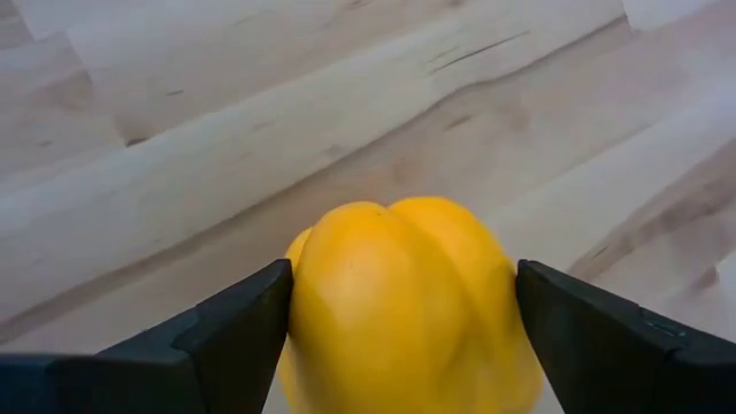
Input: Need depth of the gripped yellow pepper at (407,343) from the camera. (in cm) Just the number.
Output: 9
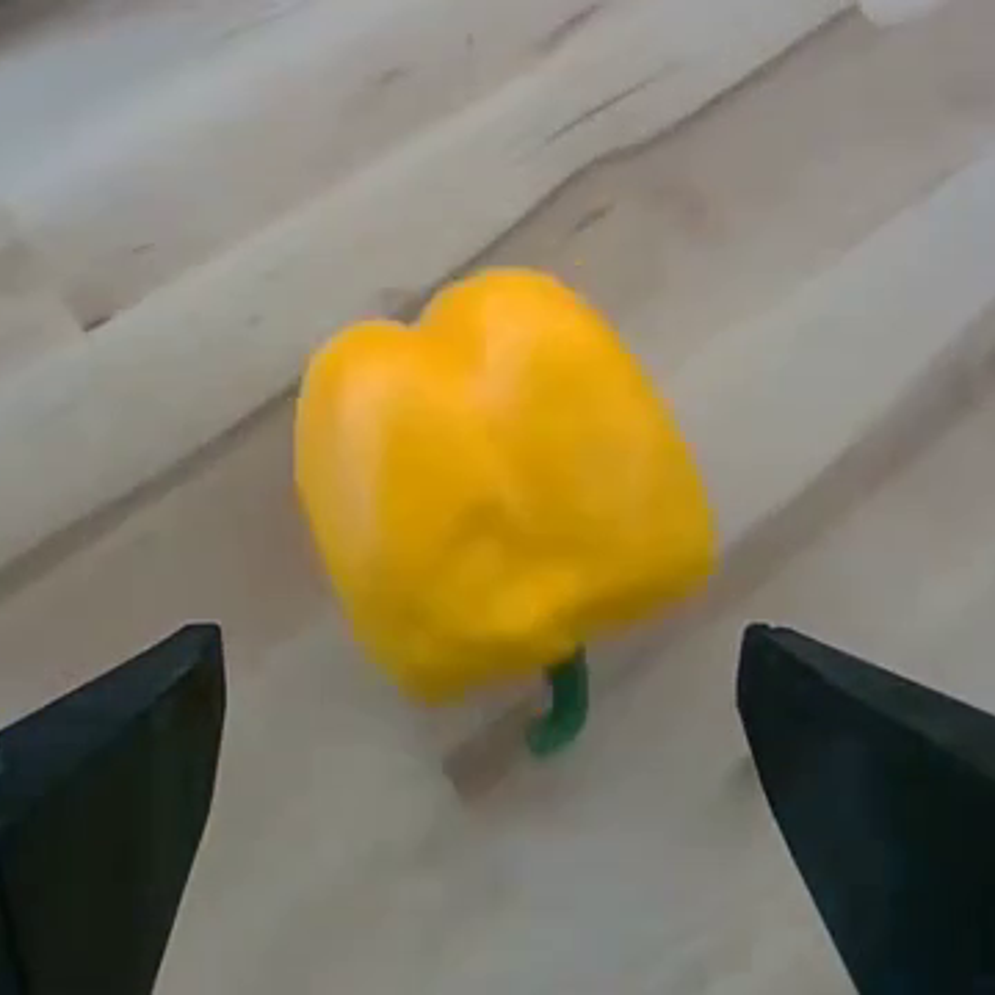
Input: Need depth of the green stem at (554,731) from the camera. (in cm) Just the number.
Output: 21
